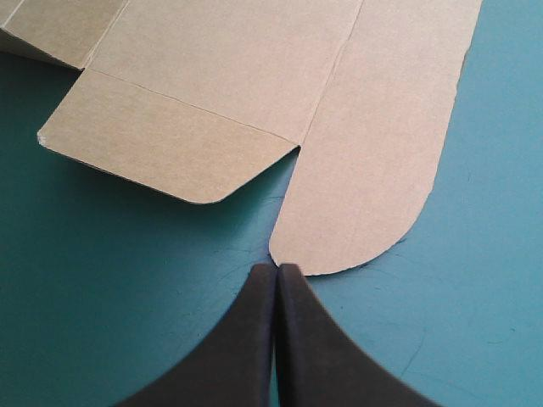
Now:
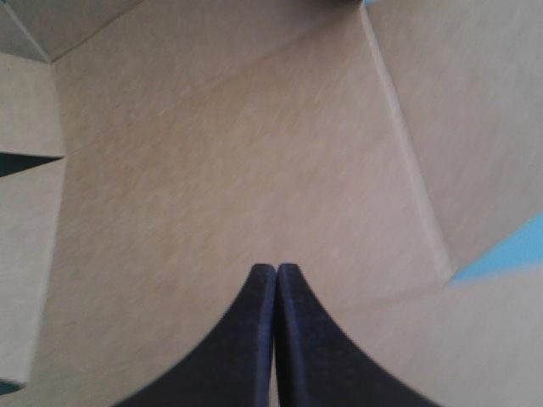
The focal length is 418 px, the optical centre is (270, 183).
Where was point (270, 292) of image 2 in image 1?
on the gripper
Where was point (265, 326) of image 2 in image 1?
on the gripper
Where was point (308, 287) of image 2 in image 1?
on the gripper
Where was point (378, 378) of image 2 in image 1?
on the gripper
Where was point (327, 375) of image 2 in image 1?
on the gripper
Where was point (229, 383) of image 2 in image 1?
on the gripper
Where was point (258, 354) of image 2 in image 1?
on the gripper
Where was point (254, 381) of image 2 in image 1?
on the gripper
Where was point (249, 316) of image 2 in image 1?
on the gripper
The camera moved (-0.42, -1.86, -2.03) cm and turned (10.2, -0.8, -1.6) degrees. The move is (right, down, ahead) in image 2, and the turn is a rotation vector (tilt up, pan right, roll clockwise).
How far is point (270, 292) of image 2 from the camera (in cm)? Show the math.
In image 1: it moves with the camera, so can't triangulate
Estimated depth ≈ 9.9 cm
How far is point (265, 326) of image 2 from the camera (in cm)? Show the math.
In image 1: it moves with the camera, so can't triangulate
Estimated depth ≈ 8.6 cm
